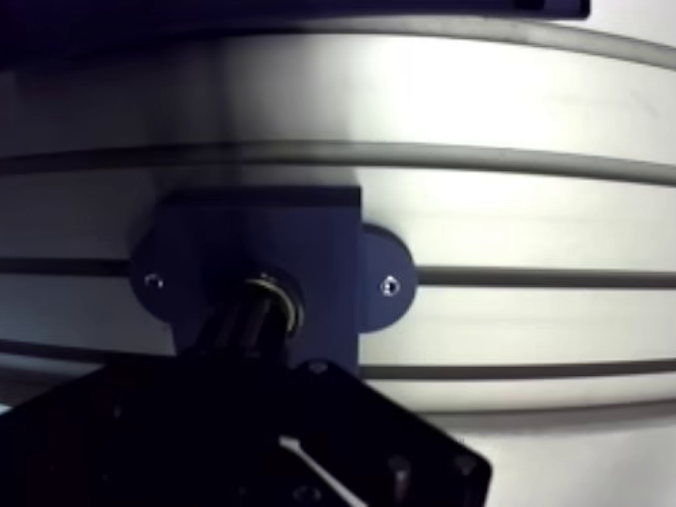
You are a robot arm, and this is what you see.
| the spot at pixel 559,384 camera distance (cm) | 23.1 |
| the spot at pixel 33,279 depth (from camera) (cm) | 21.9 |
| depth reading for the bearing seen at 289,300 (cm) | 18.0 |
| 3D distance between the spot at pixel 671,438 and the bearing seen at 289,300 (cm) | 22.7 |
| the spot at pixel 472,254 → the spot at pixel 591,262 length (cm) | 5.5 |
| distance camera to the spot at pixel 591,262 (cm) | 20.3 |
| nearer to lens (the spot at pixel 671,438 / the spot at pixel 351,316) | spot at pixel 351,316 |
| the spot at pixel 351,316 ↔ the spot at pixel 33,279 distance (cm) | 15.6 |
